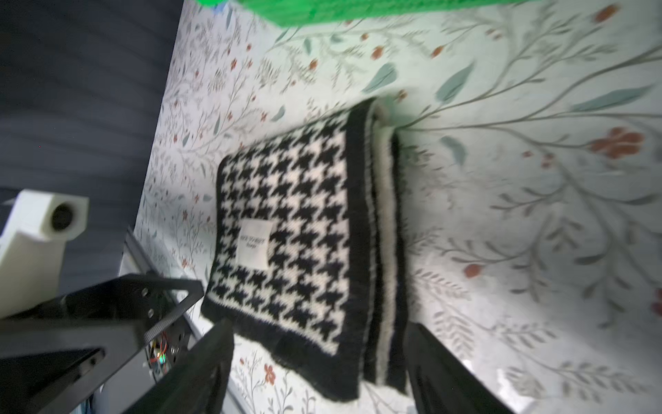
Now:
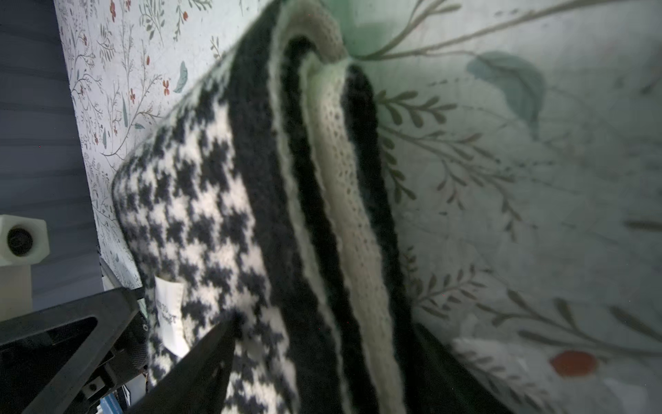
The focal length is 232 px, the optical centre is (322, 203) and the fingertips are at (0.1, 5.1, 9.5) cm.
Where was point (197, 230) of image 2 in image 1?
[301, 187]
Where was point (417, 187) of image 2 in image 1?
[413, 188]
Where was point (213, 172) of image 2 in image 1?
[327, 157]
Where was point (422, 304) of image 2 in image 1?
[408, 249]
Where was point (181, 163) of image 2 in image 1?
[305, 153]
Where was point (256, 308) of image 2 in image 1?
[328, 226]
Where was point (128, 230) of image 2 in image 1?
[227, 193]
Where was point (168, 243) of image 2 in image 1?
[272, 196]
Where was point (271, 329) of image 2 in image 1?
[336, 234]
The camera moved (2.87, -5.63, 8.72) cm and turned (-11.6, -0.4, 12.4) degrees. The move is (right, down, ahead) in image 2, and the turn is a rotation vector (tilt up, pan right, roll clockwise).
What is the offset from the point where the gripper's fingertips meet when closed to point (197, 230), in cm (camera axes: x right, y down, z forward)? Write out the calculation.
Same point in image 1: (301, 187)
Lens distortion: small
Corrected for the turn = (301, 187) rotated by (11.6, 0.4, -12.4) degrees = (294, 144)
Parallax in x = 294 - 197 = 97 px
Pixels from centre = 294 - 322 = -28 px
Depth = (focal length * move right - pixels from centre * move ahead) / parallax = (232 * 2.87 - (-28) * 8.72) / 97 = (665.84 - (-244.16)) / 97 = 910 / 97 = 9.4 cm
Right of the camera = (x - centre x) * depth / focal length = (197 - 322) * 9.4 / 232 = -5.1 cm
Down from the camera = (y - centre y) * depth / focal length = (230 - 203) * 9.4 / 232 = 1.1 cm
From the fingertips = (right, down, depth) - fingertips = (-5.1, 1.1, 9.4) - (0.1, 5.1, 9.5) = (-5.2, -4.0, -0.1) cm
Between the fingers? no
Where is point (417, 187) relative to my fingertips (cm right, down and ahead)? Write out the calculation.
Same point in image 1: (413, 188)
Lens distortion: small
Corrected for the turn = (413, 188) rotated by (11.6, 0.4, -12.4) degrees = (408, 119)
Parallax in y = 119 - 187 = -68 px
Pixels from centre = 119 - 203 = -84 px
Depth = (focal length * move down - pixels from centre * move ahead) / parallax = (232 * (-5.63) - (-84) * 8.72) / (-68) = (-1306.16 - (-732.48)) / (-68) = -573.68 / (-68) = 8.4 cm
Right of the camera = (x - centre x) * depth / focal length = (417 - 322) * 8.4 / 232 = 3.4 cm
Down from the camera = (y - centre y) * depth / focal length = (187 - 203) * 8.4 / 232 = -0.6 cm
From the fingertips = (right, down, depth) - fingertips = (3.4, -0.6, 8.4) - (0.1, 5.1, 9.5) = (3.3, -5.7, -1.1) cm
Between the fingers? no
